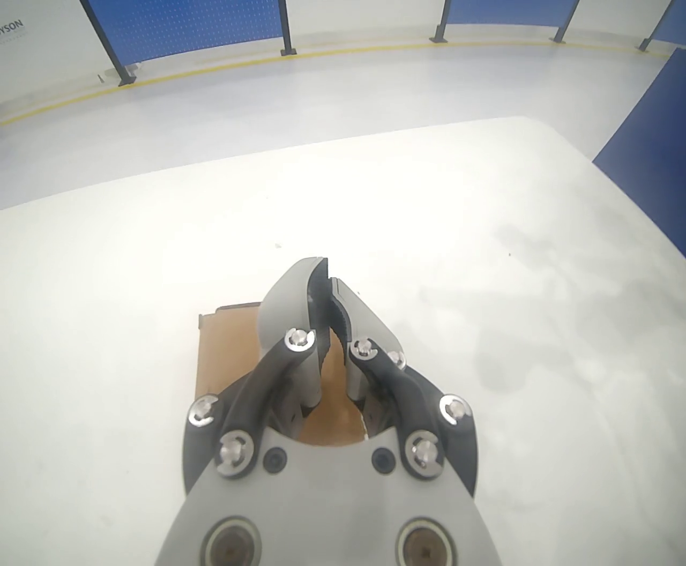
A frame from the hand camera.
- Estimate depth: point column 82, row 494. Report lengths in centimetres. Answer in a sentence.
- The distance between the lens and point column 82, row 494 is 17.3 centimetres.
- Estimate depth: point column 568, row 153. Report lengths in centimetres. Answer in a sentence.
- The distance between the lens and point column 568, row 153 is 36.7 centimetres.
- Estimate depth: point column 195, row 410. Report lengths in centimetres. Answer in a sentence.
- The distance between the lens and point column 195, row 410 is 7.2 centimetres.
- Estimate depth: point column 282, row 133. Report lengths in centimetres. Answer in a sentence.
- The distance between the lens and point column 282, row 133 is 162.8 centimetres.
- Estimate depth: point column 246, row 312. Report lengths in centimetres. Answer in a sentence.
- The distance between the lens and point column 246, row 312 is 16.4 centimetres.
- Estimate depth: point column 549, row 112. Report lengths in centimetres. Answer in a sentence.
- The distance between the lens and point column 549, row 112 is 169.7 centimetres.
